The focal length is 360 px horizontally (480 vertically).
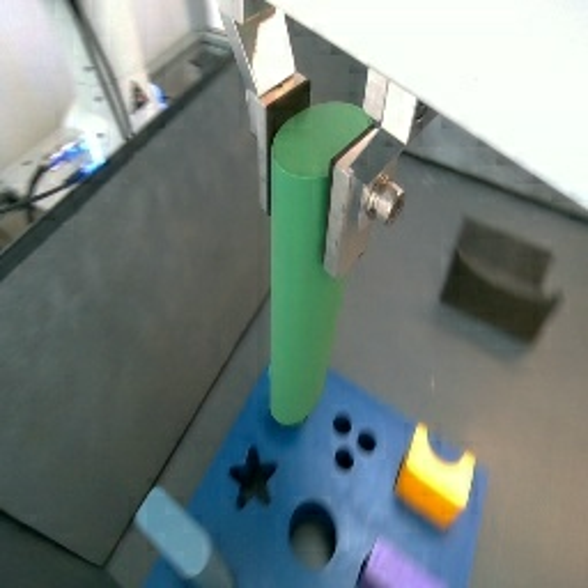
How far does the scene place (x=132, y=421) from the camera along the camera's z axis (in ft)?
1.246

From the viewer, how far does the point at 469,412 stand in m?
0.415

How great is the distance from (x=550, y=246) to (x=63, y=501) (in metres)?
0.669

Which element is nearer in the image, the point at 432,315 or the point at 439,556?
the point at 439,556

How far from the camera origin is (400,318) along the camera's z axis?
1.589ft

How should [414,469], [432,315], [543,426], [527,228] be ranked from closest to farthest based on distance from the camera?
[414,469], [543,426], [432,315], [527,228]

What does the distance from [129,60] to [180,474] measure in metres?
0.466

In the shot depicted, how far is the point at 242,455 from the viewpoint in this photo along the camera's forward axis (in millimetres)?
350

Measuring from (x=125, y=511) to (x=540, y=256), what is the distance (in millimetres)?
566

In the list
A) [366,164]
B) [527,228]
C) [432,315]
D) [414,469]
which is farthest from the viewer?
[527,228]

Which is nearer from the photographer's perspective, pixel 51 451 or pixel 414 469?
pixel 414 469

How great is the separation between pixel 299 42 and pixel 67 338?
0.483 metres

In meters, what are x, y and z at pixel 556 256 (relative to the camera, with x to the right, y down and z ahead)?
(0.399, -0.045, 0.526)

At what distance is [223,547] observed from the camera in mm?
312

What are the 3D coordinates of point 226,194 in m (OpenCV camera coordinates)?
(-0.081, -0.103, 0.480)

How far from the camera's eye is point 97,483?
0.355 meters

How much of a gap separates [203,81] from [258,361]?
28.9cm

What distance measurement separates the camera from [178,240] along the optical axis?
0.431 meters

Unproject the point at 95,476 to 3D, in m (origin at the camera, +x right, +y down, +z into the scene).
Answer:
(-0.190, 0.134, 0.353)

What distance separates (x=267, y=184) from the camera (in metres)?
0.143

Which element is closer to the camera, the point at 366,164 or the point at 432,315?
the point at 366,164

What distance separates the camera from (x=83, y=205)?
0.372 m

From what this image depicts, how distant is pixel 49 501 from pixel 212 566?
19.9 cm
